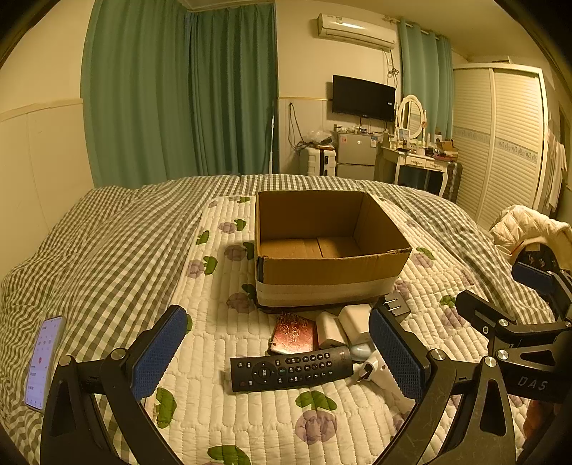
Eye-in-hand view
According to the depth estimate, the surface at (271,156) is 2.258 m from the camera.
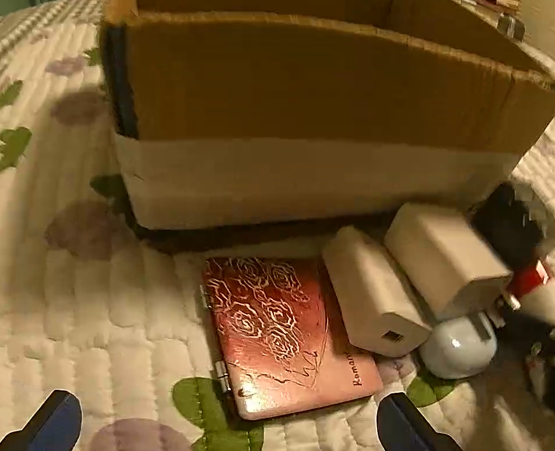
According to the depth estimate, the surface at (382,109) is 0.123 m from the camera.
